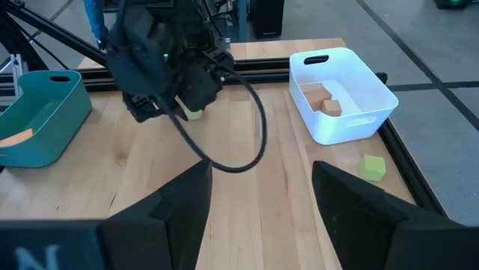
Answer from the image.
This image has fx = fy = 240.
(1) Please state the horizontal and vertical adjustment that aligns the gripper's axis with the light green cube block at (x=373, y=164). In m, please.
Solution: Move 0.21 m right and 0.13 m down.
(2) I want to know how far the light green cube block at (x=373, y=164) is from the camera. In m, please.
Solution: About 0.39 m from the camera.
